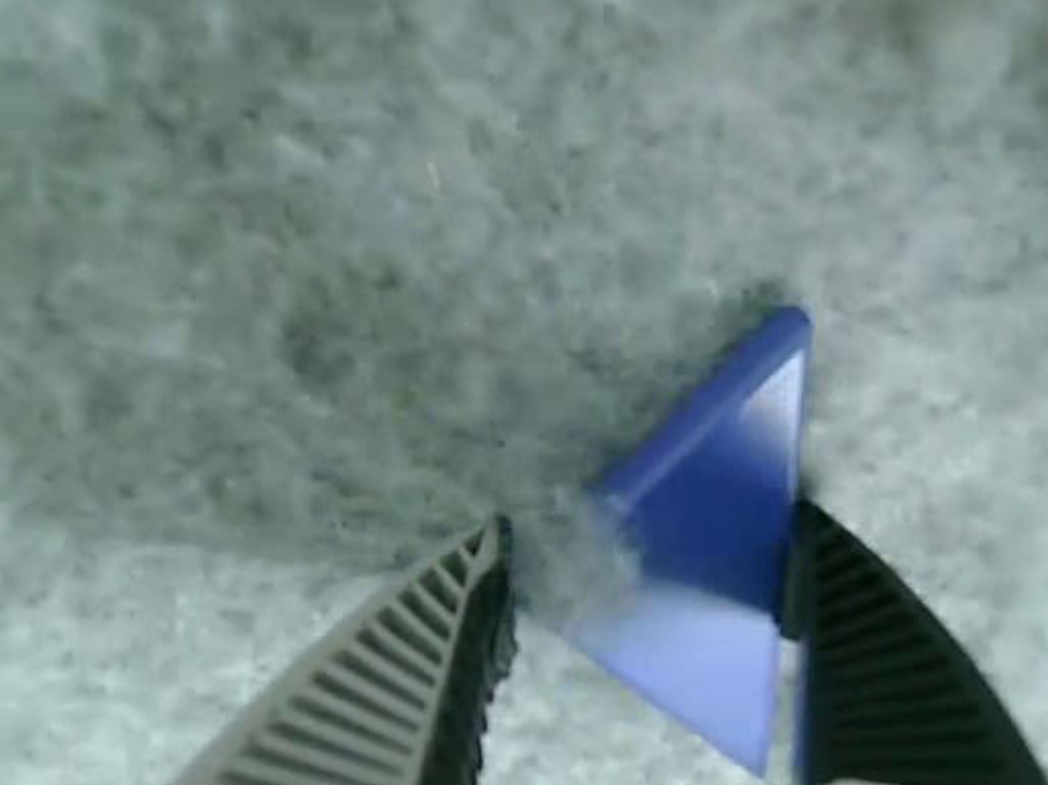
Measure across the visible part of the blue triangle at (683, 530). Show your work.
Actual span ≈ 2.2 cm
Edges: (613, 523), (787, 541)
Span in pixels = sqrt((787 - 613)^2 + (541 - 523)^2) = 175 px
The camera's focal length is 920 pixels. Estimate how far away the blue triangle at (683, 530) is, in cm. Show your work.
Depth = focal length * actual span / span in pixels = 920 * 2.2 / 175 = 11.6 cm
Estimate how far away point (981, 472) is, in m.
0.118
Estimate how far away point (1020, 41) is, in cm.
9.8
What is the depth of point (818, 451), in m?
0.114
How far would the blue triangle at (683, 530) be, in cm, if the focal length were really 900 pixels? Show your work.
Depth = focal length * actual span / span in pixels = 900 * 2.2 / 175 = 11.3 cm
